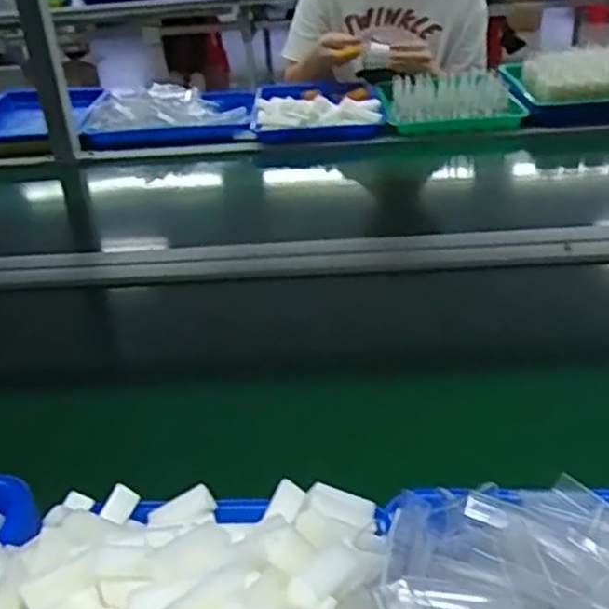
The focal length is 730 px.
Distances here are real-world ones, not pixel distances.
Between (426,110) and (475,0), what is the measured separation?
499 mm

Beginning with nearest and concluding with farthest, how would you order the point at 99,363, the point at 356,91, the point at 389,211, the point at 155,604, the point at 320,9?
the point at 155,604 < the point at 99,363 < the point at 356,91 < the point at 320,9 < the point at 389,211

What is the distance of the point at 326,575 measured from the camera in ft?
1.218

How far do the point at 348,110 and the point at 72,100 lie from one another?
1.724ft

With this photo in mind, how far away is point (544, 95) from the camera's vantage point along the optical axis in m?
1.348

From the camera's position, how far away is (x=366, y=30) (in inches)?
69.45

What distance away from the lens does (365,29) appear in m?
1.764

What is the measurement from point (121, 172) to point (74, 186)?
109 mm

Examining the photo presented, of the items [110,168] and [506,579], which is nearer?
[506,579]

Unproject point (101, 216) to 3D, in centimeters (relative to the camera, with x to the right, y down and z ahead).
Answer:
(-41.5, -17.9, 147.8)

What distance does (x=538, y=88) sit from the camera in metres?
1.355

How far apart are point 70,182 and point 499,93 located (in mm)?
831

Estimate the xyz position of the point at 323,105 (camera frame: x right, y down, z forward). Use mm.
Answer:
(36, -373, 1364)

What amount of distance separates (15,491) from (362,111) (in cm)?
108.1

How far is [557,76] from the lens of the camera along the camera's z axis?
1.328 m

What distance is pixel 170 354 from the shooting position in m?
1.327

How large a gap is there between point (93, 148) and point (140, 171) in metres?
0.125

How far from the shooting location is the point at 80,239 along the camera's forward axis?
1470 millimetres

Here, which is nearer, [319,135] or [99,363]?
[99,363]

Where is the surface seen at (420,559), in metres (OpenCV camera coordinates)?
(0.062, 0.136, 0.391)

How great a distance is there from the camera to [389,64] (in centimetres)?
156.3

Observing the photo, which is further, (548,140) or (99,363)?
(548,140)

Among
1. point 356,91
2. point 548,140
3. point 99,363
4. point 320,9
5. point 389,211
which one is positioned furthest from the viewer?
point 389,211
